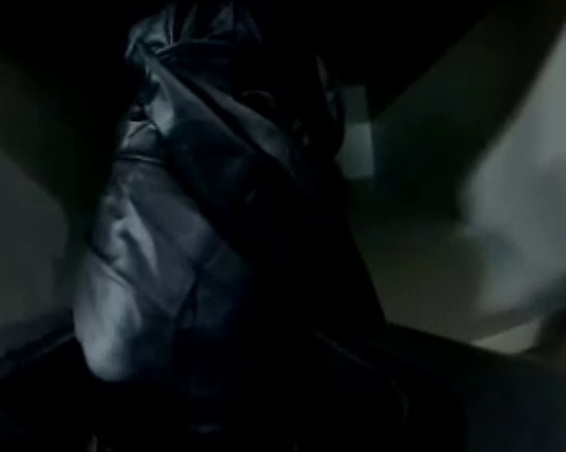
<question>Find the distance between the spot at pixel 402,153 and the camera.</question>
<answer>That's 38.3 cm.</answer>
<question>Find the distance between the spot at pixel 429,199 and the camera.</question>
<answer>That's 33.8 cm.</answer>
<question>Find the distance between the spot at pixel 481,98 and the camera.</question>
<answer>That's 21.4 cm.</answer>
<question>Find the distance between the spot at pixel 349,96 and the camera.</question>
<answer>That's 45.4 cm.</answer>
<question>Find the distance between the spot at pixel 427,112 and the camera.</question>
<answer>That's 30.4 cm.</answer>
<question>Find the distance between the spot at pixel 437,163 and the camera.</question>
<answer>That's 30.7 cm.</answer>
